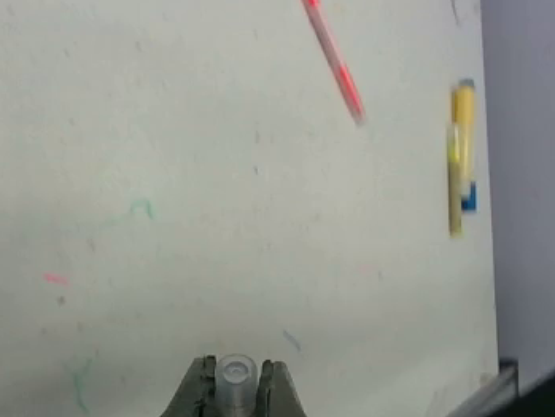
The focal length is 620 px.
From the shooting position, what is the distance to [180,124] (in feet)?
1.118

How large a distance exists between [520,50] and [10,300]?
0.714 metres

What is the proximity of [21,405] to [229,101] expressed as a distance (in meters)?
0.206

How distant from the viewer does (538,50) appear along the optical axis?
773 millimetres

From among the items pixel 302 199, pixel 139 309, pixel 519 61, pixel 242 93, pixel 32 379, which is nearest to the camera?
pixel 32 379

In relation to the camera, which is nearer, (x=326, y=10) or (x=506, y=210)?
(x=326, y=10)

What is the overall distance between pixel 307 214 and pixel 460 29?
389mm

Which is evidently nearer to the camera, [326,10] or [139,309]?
[139,309]

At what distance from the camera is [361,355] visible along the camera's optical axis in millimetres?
482

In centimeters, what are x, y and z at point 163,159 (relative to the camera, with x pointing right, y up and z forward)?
(-6.0, 2.5, 32.8)

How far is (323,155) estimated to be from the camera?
0.456m

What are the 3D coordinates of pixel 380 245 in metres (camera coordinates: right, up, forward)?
(0.087, -0.032, 0.522)

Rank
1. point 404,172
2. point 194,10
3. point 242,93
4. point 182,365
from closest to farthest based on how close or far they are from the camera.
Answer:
point 182,365 < point 194,10 < point 242,93 < point 404,172

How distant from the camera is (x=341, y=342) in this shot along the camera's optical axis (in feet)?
1.504

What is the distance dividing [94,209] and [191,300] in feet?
0.254

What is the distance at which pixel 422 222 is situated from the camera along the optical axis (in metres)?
0.594

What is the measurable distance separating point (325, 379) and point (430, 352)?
0.630ft

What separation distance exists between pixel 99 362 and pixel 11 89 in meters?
0.125

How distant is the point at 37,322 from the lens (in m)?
0.261

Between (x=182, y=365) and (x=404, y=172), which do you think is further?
(x=404, y=172)

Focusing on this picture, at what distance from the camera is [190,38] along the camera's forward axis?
352 millimetres

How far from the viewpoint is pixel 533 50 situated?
2.549 feet

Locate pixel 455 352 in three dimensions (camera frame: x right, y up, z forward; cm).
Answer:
(19.0, -15.4, 64.7)
